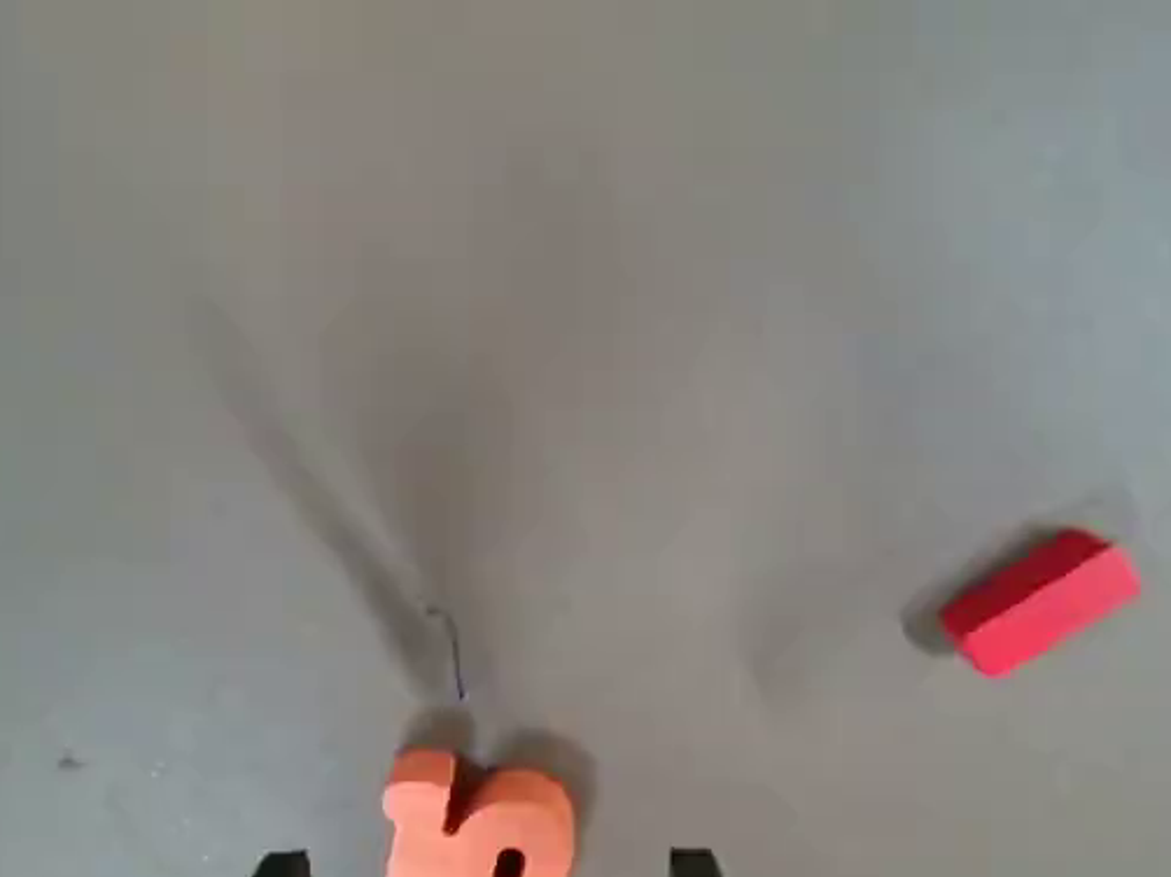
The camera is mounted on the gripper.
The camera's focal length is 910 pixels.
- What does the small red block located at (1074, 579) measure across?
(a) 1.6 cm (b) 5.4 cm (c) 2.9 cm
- (a) 1.6 cm
